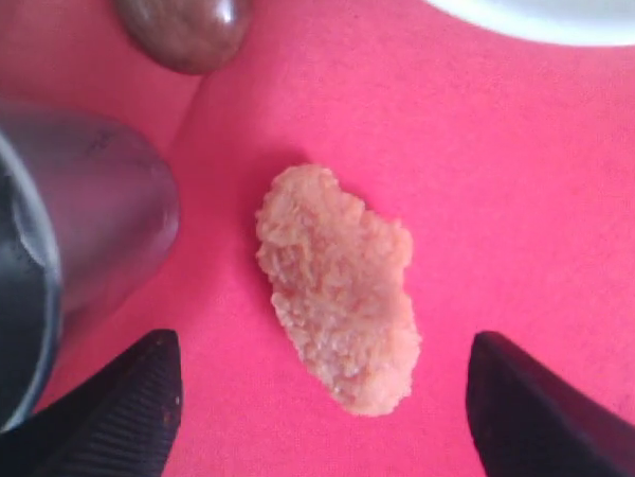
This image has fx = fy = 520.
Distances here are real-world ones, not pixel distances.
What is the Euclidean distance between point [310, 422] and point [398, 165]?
91 millimeters
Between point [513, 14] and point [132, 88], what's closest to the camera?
point [513, 14]
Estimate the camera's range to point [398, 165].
158 millimeters
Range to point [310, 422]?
180 millimeters
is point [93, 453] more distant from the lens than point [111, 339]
no
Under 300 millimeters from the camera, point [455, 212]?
yes
